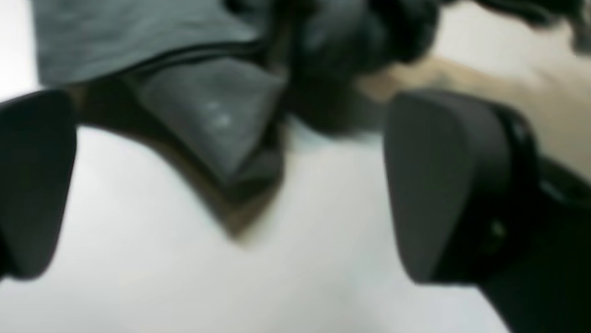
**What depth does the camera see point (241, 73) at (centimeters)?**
Estimated at 21.6 cm.

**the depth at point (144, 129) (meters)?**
Estimated at 0.222 m.

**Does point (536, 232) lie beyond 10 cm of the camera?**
Nope.

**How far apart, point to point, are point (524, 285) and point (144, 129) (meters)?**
Estimated: 0.188 m.

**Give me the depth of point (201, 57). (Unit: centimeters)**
Somewhere near 21.3 cm.

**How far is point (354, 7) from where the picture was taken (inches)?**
The camera is 9.2 in from point (354, 7).

